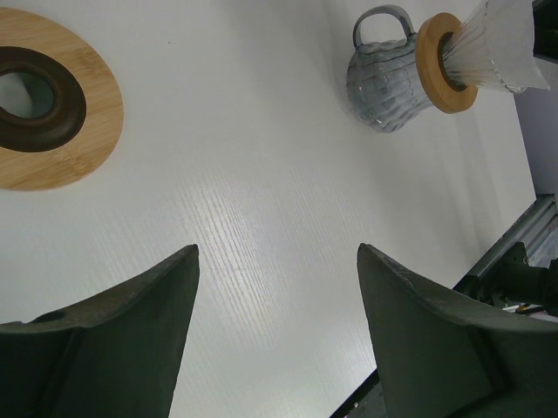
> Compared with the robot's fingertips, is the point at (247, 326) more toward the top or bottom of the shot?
bottom
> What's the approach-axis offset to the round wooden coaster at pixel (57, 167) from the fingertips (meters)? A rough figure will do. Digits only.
0.09
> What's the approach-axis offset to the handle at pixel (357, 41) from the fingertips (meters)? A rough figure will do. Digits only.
0.32
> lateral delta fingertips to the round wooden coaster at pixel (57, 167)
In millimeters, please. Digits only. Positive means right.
-152
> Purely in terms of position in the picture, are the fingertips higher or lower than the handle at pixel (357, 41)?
lower
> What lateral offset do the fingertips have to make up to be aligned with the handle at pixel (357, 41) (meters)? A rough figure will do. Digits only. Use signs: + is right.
+0.09
